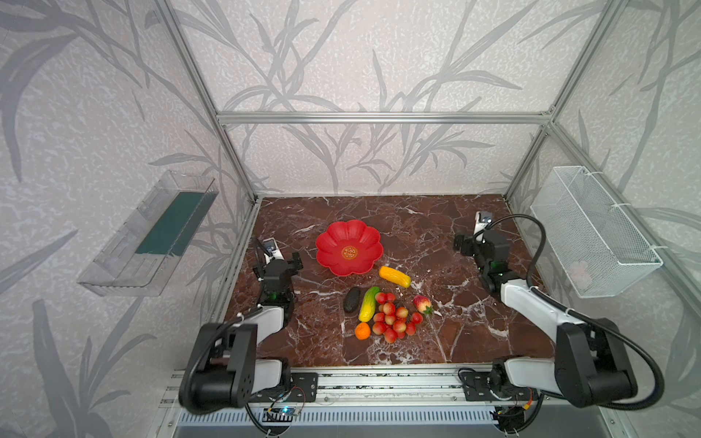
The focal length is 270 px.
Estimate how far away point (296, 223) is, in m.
1.14
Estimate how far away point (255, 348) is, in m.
0.47
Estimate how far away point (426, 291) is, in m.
0.95
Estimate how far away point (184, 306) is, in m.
0.83
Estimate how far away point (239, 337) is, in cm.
45.5
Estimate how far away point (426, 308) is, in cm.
86.6
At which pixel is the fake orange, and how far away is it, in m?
(362, 331), 0.816 m
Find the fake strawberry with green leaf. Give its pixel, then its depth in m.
(423, 304), 0.867 m
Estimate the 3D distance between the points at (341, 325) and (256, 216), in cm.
62.1
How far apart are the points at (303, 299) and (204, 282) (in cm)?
34.7
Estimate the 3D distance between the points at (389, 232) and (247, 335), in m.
0.74
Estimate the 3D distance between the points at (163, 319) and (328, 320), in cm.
46.4
